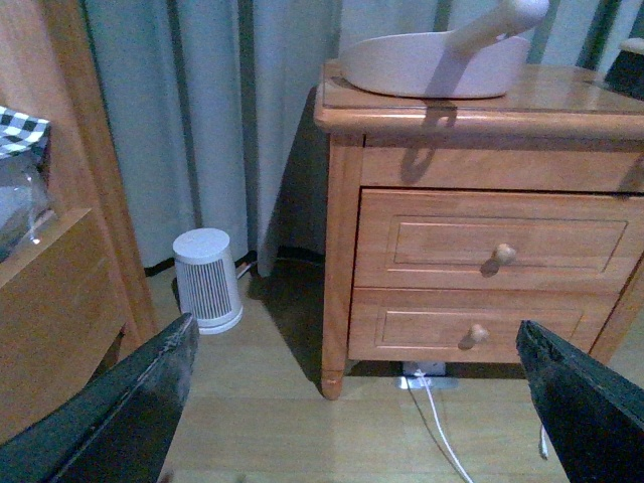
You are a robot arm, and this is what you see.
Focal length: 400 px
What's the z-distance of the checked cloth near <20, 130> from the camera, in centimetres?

around 40.4 centimetres

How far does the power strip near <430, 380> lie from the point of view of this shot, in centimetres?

around 71.6 centimetres

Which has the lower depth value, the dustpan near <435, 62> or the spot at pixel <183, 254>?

the dustpan near <435, 62>

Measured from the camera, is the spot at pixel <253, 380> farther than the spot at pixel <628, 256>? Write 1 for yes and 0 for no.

1

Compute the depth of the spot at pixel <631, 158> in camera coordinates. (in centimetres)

around 44.0 centimetres

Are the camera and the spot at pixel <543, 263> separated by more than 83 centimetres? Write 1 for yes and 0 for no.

0

